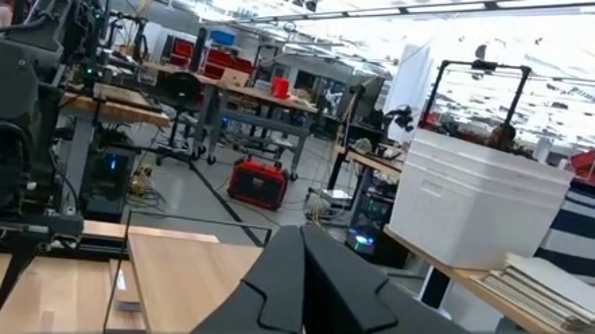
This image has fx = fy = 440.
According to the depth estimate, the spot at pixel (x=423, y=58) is 4.65 meters from the camera.
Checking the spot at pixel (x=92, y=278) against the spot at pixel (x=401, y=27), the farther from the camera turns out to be the spot at pixel (x=401, y=27).
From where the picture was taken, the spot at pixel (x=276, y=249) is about 0.09 meters away.
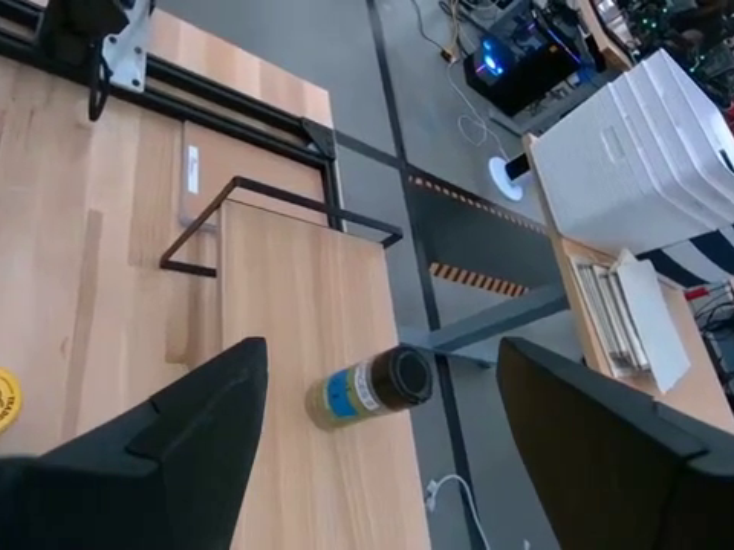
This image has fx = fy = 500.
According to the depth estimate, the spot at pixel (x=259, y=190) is 0.43 meters from the camera.
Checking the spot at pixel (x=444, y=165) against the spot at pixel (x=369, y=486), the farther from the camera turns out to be the spot at pixel (x=444, y=165).
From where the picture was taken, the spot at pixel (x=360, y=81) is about 2.33 meters away.
